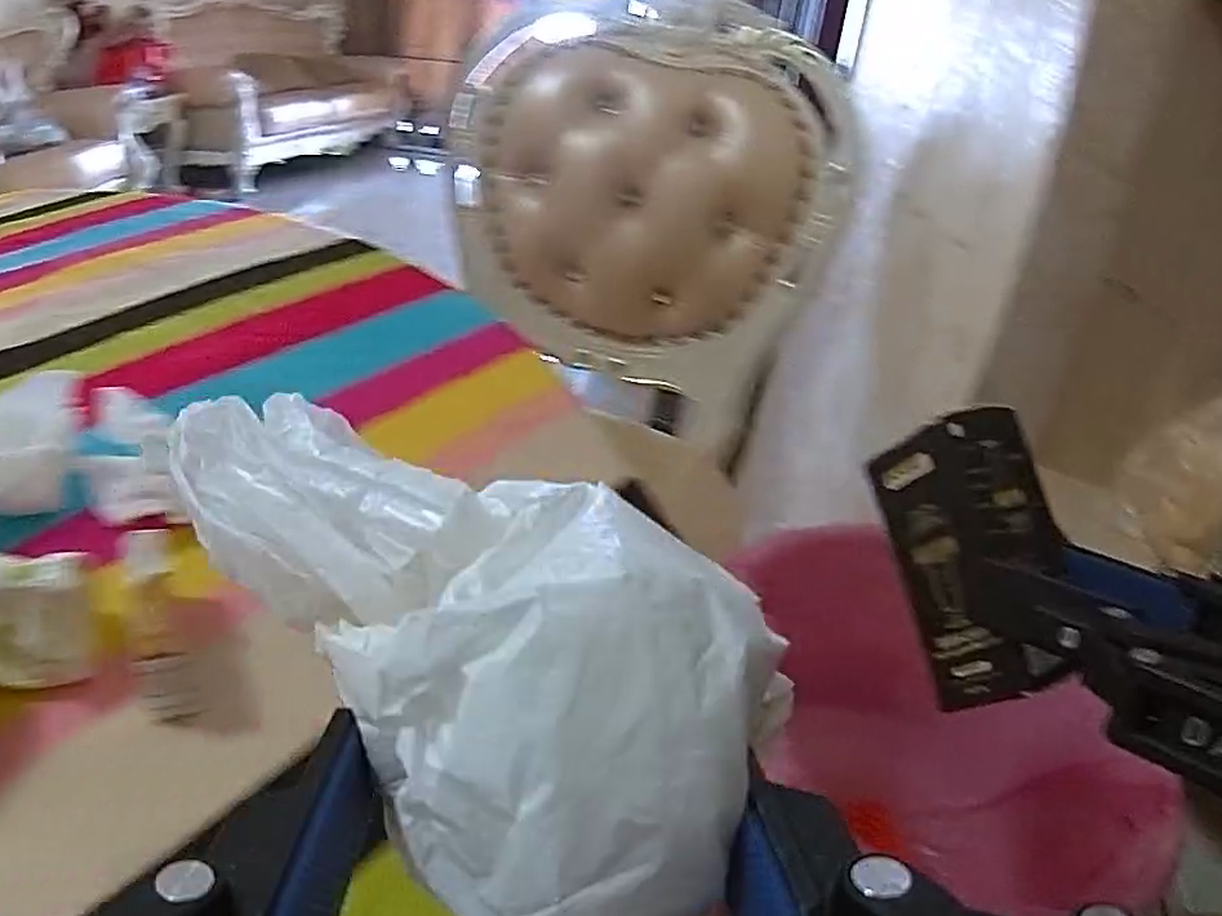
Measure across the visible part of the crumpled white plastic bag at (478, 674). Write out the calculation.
Actual size ~ 5.1 cm
Opposite edges: (366, 746), (682, 545)
Size in the image = sqrt((682 - 366)**2 + (746 - 545)**2) = 375 px
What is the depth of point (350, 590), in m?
0.117
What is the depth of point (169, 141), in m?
3.214
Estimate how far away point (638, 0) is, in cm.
89.0
